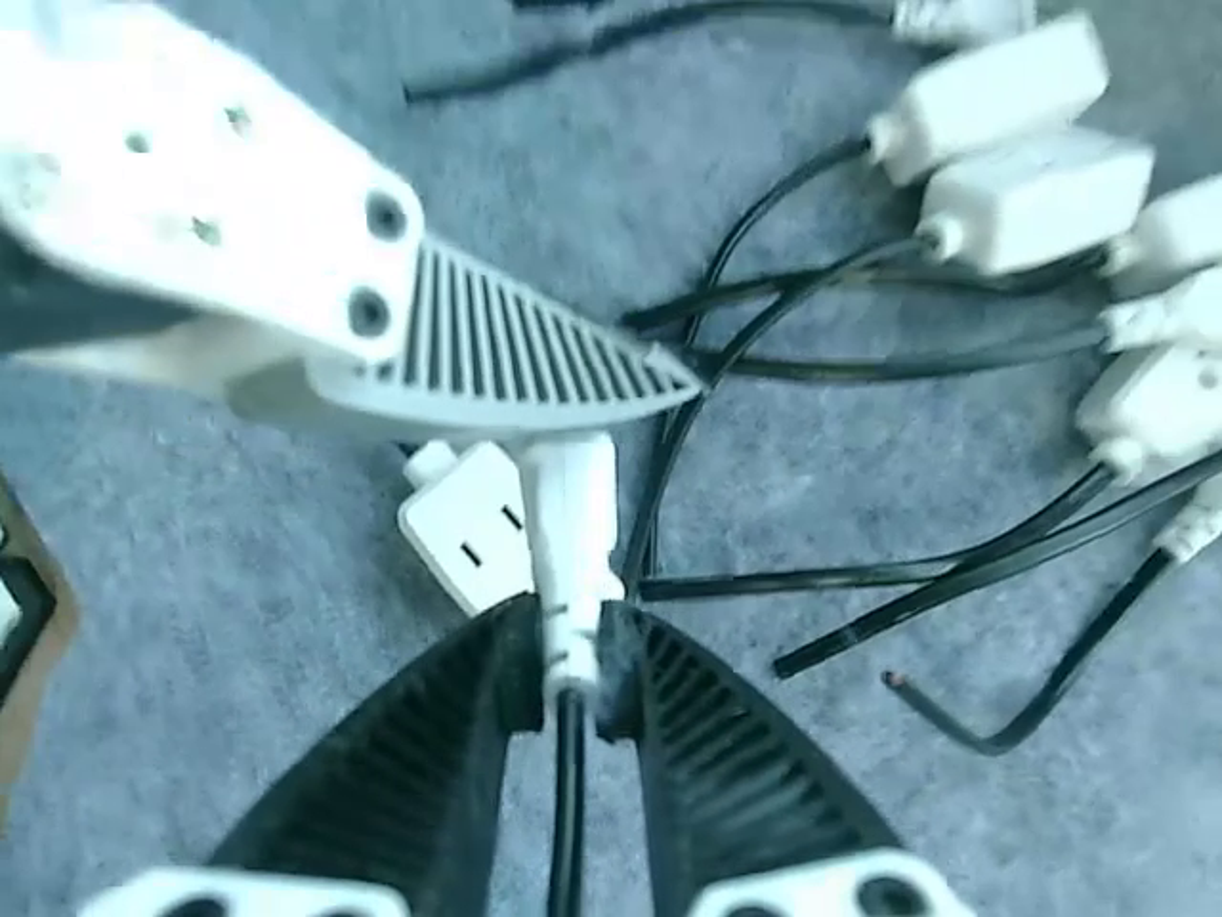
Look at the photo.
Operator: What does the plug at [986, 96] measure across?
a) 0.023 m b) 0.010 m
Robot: a) 0.023 m
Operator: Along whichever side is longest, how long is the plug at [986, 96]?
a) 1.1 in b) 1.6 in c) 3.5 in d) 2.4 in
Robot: d) 2.4 in
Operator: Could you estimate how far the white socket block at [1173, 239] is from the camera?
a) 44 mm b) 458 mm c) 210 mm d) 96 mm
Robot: c) 210 mm
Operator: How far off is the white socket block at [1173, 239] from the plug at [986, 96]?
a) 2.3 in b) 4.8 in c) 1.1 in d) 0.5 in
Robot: a) 2.3 in
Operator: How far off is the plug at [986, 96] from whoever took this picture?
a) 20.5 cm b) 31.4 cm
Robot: a) 20.5 cm
